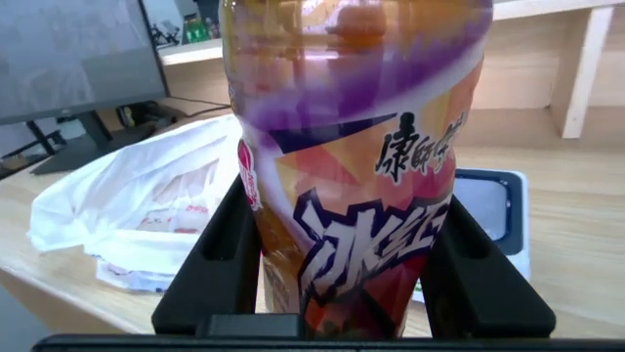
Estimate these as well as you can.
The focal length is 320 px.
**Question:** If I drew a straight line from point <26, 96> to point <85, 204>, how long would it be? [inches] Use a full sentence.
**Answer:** Taking depth into account, point <26, 96> and point <85, 204> are 17.7 in apart.

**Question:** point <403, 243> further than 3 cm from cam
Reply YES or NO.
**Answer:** YES.

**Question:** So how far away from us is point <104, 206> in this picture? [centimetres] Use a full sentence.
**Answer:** Point <104, 206> appears at a camera distance of 45.5 cm.

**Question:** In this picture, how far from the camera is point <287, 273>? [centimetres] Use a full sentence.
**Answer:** Relative to the camera, point <287, 273> sits at a depth of 8.6 cm.

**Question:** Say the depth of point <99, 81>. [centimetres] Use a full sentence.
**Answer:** From where the picture was taken, point <99, 81> is about 66.0 cm away.

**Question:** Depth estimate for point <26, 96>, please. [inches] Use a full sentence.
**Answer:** From where the picture was taken, point <26, 96> is about 27.1 in away.

